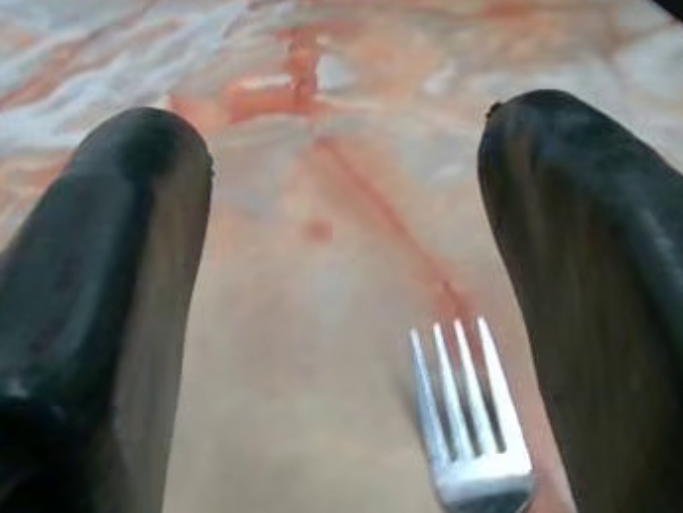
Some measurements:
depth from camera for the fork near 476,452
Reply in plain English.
The depth of the fork near 476,452 is 0.186 metres.
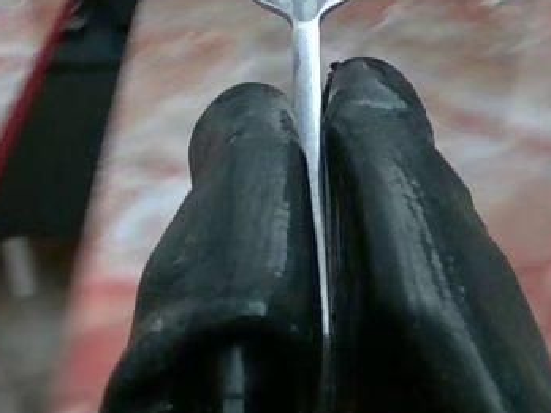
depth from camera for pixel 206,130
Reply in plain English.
The depth of pixel 206,130 is 0.091 metres.
